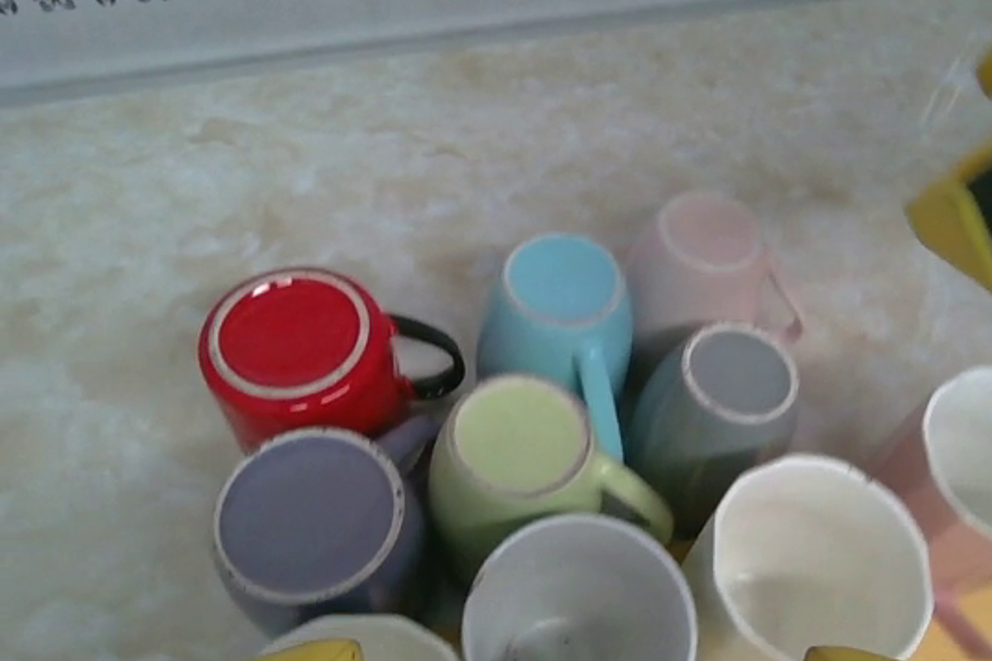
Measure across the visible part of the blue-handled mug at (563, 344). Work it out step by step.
Real size ≈ 7.2 cm
Opposite edges: (480, 337), (631, 350)
Size in the image = √((631 − 480)² + (350 − 337)²) = 152 px
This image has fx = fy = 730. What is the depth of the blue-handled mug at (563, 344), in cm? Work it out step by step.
Distance from the camera = focal length × real size ÷ size in the image = 730 × 7.2 ÷ 152 = 34.6 cm
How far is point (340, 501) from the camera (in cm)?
28.4
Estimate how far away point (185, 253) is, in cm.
44.3
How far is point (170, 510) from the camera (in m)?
0.363
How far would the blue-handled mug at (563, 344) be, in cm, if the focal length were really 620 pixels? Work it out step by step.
Distance from the camera = focal length × real size ÷ size in the image = 620 × 7.2 ÷ 152 = 29.4 cm
